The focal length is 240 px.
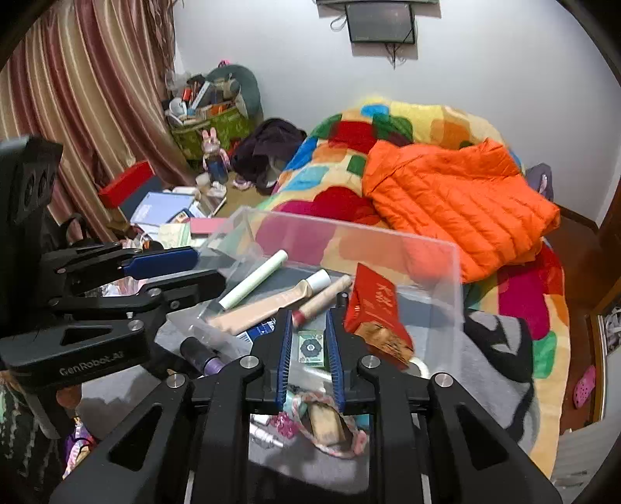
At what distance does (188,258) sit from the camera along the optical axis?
162mm

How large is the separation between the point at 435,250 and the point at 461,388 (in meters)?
0.187

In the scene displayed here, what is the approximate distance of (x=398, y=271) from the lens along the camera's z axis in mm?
257

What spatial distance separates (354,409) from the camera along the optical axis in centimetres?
6.5

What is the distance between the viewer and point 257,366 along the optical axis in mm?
75

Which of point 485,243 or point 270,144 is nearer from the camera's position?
point 485,243

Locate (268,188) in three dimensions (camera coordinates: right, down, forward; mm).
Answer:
(-154, -286, 957)

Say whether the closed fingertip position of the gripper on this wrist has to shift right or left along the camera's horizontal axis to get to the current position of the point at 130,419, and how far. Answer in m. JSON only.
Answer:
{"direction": "left", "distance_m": 0.053}

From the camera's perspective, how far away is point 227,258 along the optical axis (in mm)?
281

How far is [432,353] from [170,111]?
7.073 ft

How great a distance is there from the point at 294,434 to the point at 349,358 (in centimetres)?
13.9

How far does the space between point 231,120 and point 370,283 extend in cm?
168.6

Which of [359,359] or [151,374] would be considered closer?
[359,359]

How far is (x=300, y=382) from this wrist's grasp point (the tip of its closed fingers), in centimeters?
7.9

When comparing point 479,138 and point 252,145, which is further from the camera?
point 252,145

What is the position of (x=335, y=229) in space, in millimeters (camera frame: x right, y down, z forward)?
(32, -30, 255)

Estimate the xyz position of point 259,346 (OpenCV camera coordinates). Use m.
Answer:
(-0.018, 0.036, 0.091)

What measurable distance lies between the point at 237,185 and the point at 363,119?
61.6 centimetres

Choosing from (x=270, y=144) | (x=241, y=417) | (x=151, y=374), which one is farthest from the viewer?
(x=270, y=144)

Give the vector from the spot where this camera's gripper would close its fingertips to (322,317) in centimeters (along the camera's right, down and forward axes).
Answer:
(1.7, 2.8, 12.2)

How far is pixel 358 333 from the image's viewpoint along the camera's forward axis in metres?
0.156

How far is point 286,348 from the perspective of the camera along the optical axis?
8.9 centimetres

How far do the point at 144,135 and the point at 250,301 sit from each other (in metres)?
1.780

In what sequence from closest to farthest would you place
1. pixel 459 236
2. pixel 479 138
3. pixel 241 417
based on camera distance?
pixel 241 417 → pixel 459 236 → pixel 479 138

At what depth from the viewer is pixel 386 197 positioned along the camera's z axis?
0.483 meters

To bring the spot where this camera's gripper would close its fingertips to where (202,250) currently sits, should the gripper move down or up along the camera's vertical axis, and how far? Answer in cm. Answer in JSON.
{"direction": "up", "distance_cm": 4.4}

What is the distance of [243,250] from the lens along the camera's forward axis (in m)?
0.308
